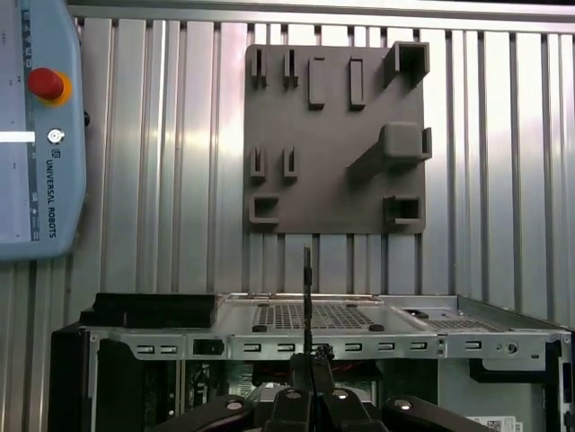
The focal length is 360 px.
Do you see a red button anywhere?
Yes.

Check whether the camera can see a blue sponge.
No.

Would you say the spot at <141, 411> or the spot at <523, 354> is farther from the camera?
The spot at <141, 411>.

